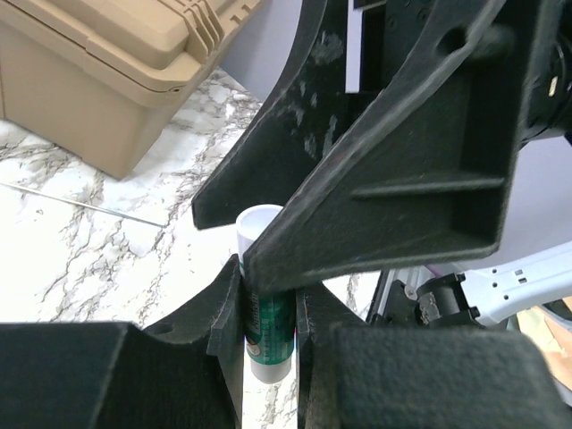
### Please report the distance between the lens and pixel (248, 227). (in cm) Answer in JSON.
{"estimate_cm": 10.7}

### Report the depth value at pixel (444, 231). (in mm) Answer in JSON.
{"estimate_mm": 116}

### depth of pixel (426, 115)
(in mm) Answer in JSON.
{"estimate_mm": 99}

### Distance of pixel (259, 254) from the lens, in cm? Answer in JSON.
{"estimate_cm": 9.1}

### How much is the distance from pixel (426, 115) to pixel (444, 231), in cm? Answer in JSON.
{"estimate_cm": 4.0}

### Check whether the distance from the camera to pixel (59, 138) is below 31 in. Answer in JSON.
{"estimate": true}

